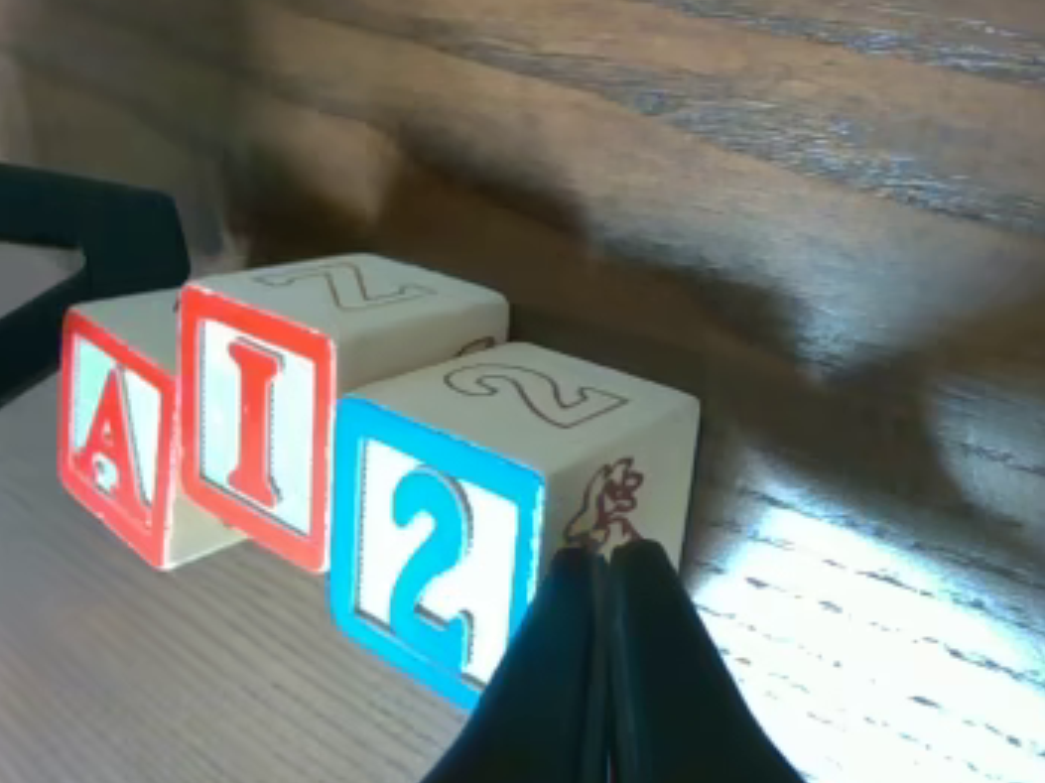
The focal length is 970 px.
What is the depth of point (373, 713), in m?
0.158
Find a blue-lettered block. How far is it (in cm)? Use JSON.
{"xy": [516, 451], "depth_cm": 9.2}
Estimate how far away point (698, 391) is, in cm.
11.4
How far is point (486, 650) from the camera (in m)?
0.093
